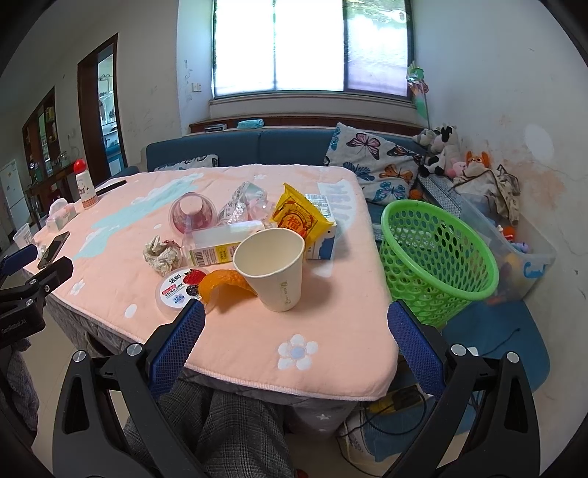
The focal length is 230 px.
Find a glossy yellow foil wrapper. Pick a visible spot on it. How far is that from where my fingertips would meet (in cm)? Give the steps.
Where the fingertips would meet: pixel (297, 299), depth ~ 12.9 cm
Glossy yellow foil wrapper: pixel (300, 217), depth ~ 30.4 cm
Forward = object depth - fingertip depth = 30.4 - 12.9 = 17.5 cm
Right of the fingertips ~ 0.4 cm
Down from the fingertips ~ -6.3 cm
Straight-line distance = sqrt(forward**2 + right**2 + down**2) = sqrt(17.5**2 + 0.4**2 + (-6.3)**2) = 18.6 cm
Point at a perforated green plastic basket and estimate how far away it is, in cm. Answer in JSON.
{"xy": [437, 257], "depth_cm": 47.6}
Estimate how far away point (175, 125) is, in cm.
154.5
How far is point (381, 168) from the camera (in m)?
1.251
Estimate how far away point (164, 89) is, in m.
1.360
